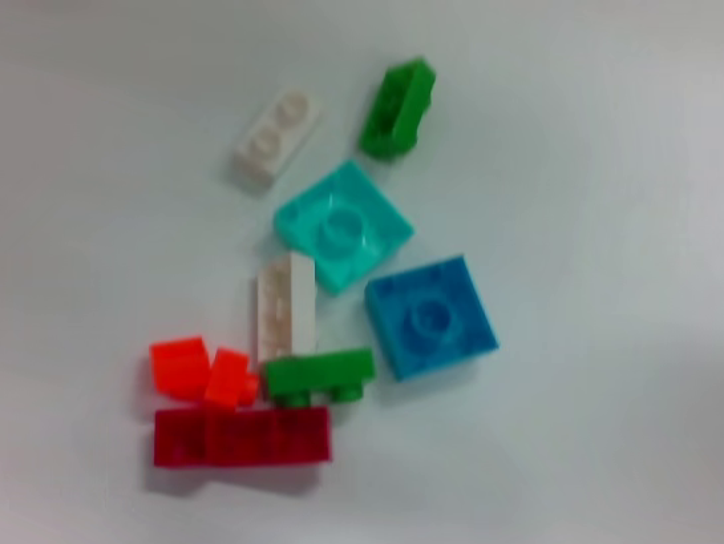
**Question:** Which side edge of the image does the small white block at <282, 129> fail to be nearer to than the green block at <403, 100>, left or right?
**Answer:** Right

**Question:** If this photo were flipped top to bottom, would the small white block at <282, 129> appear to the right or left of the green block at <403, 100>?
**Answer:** Left

